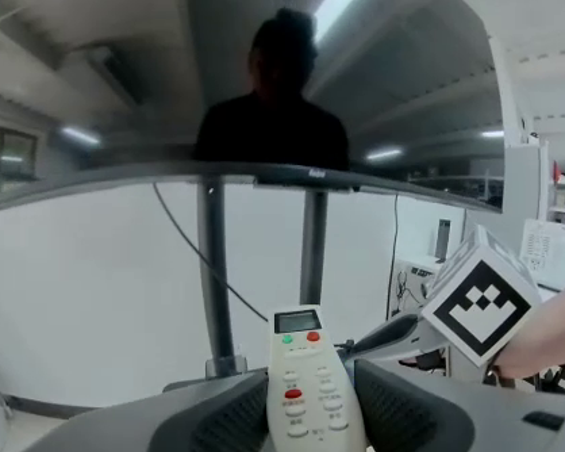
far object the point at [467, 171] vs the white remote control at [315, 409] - The point at [467, 171].
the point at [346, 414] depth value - 6.9 centimetres.
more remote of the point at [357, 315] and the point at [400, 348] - The point at [357, 315].
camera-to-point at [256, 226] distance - 77.2 centimetres.
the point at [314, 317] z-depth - 13.6 centimetres.
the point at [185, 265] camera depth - 71.6 centimetres.
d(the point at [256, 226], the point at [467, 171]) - 66.4 centimetres.
